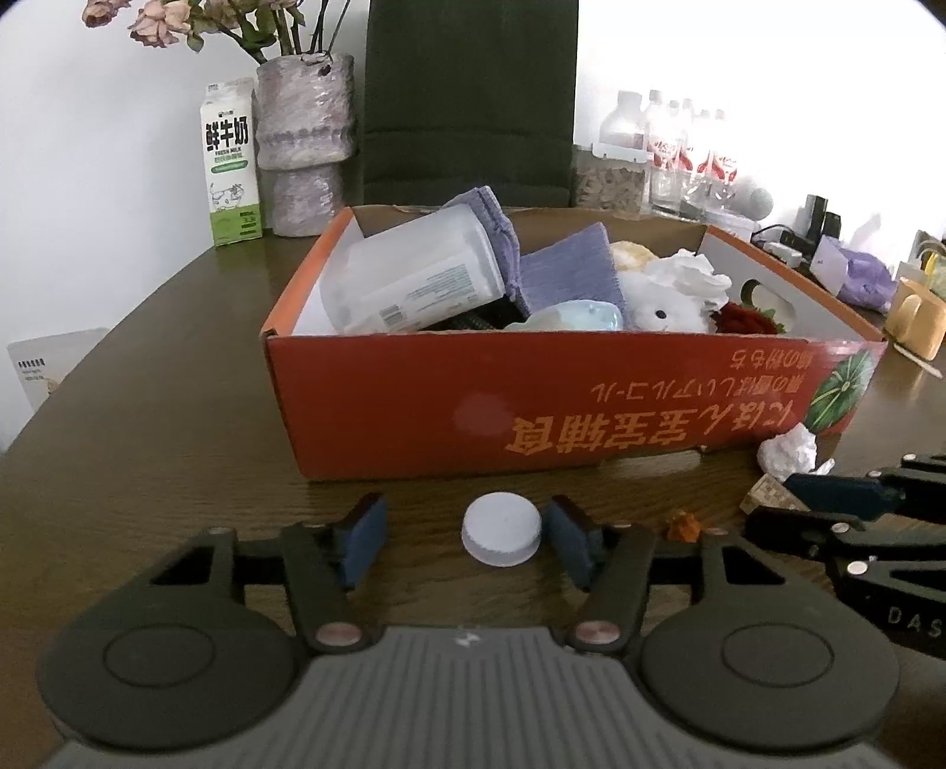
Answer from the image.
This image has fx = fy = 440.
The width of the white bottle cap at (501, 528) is 0.029 meters.
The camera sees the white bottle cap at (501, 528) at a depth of 0.157 meters.
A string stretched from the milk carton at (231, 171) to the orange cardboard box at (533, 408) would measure 0.541 meters.
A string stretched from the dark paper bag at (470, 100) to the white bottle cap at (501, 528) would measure 0.486 meters.
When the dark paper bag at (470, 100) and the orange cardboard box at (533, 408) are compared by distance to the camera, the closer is the orange cardboard box.
